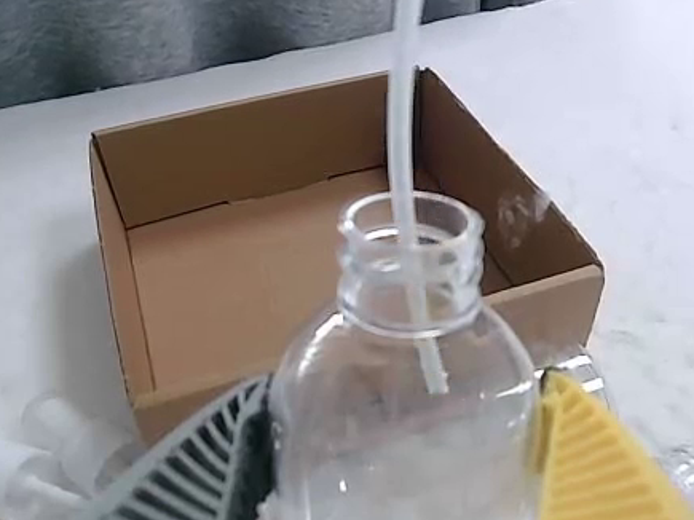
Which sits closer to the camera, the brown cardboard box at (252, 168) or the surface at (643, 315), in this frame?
the surface at (643, 315)
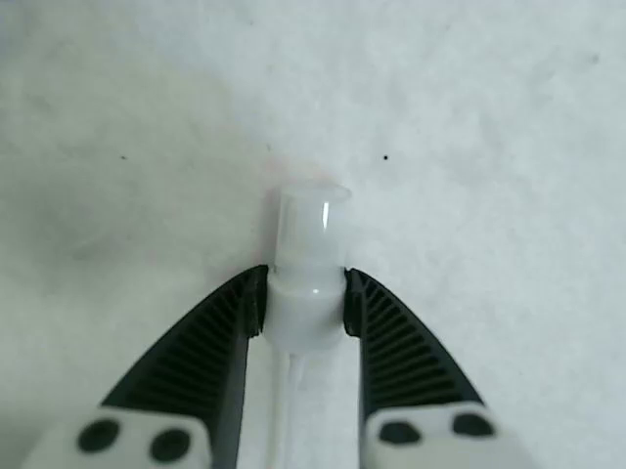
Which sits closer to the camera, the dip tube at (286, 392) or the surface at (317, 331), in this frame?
the surface at (317, 331)
